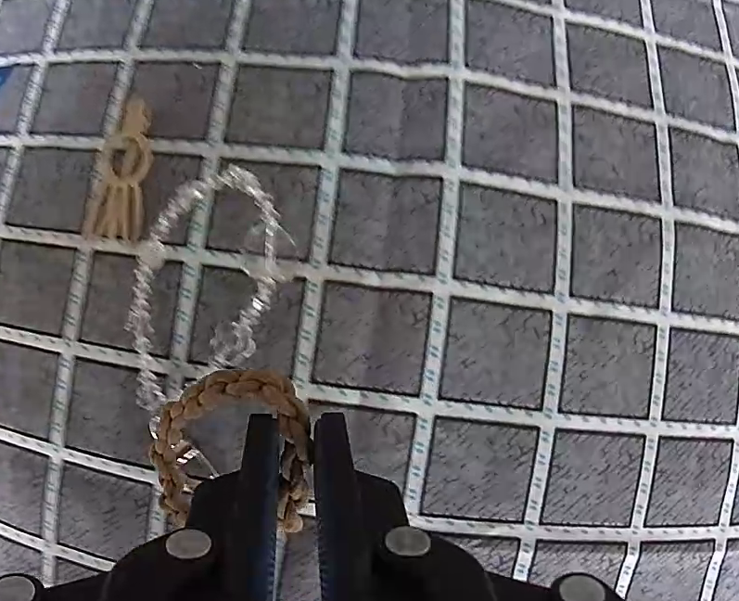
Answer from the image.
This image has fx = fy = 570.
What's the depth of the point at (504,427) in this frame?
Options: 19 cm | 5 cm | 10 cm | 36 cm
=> 19 cm
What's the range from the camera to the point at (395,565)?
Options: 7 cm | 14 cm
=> 7 cm
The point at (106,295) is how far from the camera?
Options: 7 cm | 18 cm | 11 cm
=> 18 cm
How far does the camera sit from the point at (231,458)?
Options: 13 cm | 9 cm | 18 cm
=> 18 cm
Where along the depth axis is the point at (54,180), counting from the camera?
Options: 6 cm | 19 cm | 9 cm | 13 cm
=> 19 cm
